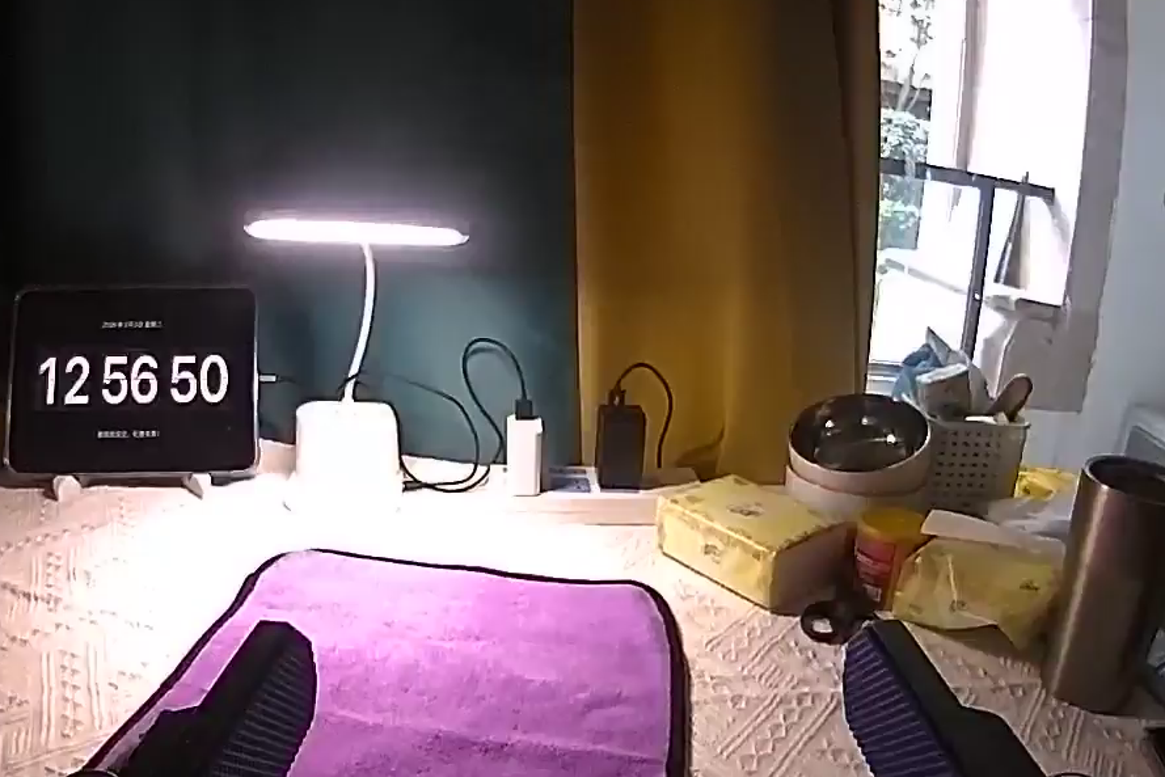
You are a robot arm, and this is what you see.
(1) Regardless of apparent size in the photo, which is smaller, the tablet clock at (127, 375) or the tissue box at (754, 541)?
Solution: The tissue box
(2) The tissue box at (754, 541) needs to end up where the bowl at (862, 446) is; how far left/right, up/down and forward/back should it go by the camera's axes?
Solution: 11.3 centimeters right, 6.2 centimeters up, 9.0 centimeters forward
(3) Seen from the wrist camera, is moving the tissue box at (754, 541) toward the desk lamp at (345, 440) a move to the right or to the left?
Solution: Left
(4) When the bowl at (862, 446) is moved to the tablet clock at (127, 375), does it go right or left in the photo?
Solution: Left
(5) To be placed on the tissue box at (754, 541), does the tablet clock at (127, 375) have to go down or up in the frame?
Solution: Down
